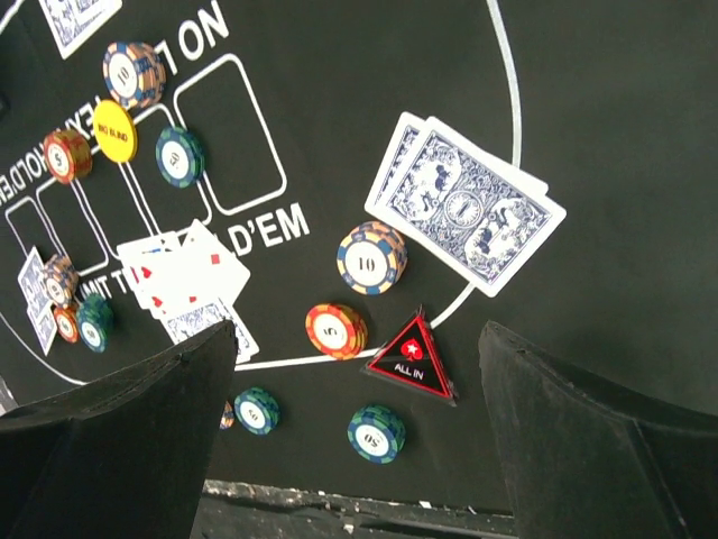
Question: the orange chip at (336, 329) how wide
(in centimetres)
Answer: The orange chip at (336, 329): about 4.4 centimetres.

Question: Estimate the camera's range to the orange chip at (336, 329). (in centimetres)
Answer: It's roughly 30.1 centimetres from the lens.

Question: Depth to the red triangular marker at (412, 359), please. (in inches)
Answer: Estimated at 11.4 inches.

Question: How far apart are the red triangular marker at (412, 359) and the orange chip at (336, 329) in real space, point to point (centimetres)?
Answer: 5.5 centimetres

